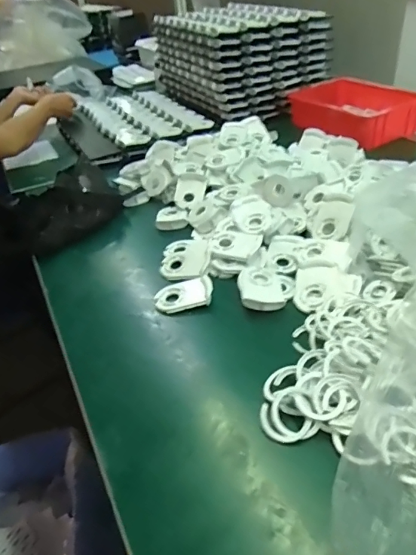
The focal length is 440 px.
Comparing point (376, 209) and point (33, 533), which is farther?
point (33, 533)

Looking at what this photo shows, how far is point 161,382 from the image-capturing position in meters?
0.522

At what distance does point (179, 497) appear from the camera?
0.412 meters

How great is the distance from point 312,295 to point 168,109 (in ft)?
3.137

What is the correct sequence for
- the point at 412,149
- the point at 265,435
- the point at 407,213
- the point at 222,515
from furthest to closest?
the point at 412,149 → the point at 407,213 → the point at 265,435 → the point at 222,515

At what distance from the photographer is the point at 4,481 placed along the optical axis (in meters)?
1.202

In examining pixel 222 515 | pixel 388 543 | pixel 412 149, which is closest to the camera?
pixel 388 543

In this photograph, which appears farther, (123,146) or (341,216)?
(123,146)

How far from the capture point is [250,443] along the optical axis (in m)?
0.444

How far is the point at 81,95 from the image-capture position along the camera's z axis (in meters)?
1.675

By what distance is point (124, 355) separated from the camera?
561mm

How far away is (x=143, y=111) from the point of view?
137.6cm

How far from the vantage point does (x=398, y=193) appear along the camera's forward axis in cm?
60.4

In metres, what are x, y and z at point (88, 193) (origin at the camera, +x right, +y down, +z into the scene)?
(-0.250, -0.176, 0.914)

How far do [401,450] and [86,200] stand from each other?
0.712 meters

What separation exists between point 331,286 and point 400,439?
0.235 metres

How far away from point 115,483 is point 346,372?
0.858 ft

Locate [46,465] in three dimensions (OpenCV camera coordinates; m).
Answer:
(-0.460, 0.535, 1.241)

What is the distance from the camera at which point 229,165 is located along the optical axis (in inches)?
35.08

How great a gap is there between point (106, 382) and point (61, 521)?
814mm

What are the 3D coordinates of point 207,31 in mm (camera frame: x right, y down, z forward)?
(-2, -639, 1133)

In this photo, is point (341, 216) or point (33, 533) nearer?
point (341, 216)

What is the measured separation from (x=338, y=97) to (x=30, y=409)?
1683 millimetres
